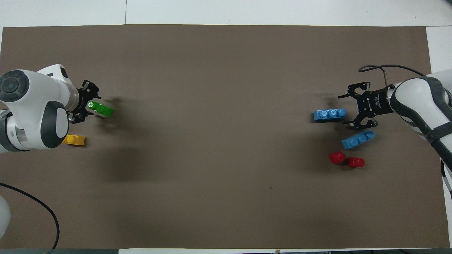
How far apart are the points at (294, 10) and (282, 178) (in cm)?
62.2
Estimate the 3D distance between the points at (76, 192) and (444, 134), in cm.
101.4
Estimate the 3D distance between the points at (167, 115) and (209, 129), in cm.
16.1
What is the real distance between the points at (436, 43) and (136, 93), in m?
1.116
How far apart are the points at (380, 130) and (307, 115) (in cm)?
25.9
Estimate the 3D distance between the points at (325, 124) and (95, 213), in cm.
84.7
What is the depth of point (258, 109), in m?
0.869
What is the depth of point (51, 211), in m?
0.830
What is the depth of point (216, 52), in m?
0.890
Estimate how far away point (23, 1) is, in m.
0.923
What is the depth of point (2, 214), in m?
0.403
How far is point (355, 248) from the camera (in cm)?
81.3
